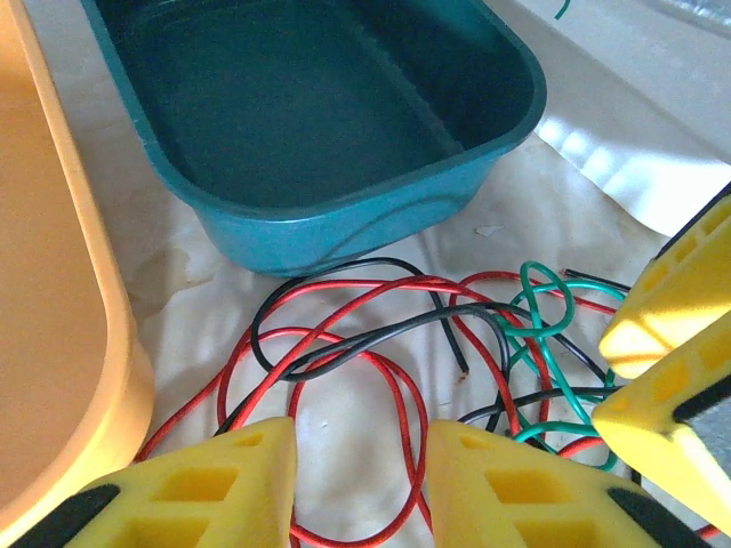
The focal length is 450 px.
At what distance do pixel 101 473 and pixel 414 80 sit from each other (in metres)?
0.241

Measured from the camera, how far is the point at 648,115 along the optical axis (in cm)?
19.1

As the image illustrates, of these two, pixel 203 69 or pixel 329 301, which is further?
pixel 203 69

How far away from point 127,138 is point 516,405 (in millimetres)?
231

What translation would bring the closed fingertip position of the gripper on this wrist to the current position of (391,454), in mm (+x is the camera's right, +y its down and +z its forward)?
(12, 34, 80)

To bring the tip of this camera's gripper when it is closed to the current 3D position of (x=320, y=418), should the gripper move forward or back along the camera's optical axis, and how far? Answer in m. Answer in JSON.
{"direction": "forward", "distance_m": 0.084}

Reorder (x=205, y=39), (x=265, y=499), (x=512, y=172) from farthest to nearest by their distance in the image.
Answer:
1. (x=205, y=39)
2. (x=512, y=172)
3. (x=265, y=499)

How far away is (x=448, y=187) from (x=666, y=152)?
0.338ft

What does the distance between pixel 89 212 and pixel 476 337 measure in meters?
0.154

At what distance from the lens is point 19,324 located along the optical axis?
18.4cm

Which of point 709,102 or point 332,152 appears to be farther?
point 709,102

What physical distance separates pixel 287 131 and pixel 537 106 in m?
0.128

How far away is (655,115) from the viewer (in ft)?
0.619

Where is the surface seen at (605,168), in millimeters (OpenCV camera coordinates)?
(127, -56, 228)

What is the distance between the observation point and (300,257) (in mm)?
176

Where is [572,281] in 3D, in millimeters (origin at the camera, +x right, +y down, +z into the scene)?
(98, 2, 204)

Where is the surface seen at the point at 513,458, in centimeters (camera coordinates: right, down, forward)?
(2.5, 2.9, 7.2)

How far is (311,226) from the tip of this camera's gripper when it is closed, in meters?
0.080

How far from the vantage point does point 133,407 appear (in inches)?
5.37

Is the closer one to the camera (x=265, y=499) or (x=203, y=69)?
(x=265, y=499)

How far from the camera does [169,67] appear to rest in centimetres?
25.8

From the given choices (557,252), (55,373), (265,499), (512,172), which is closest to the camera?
(265,499)

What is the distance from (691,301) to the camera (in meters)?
0.125

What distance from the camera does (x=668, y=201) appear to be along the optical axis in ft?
0.688

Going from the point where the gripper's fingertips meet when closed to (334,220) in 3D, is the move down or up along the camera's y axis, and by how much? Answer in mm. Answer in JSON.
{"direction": "up", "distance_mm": 54}

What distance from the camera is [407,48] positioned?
256mm

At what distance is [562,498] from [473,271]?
15.7 centimetres
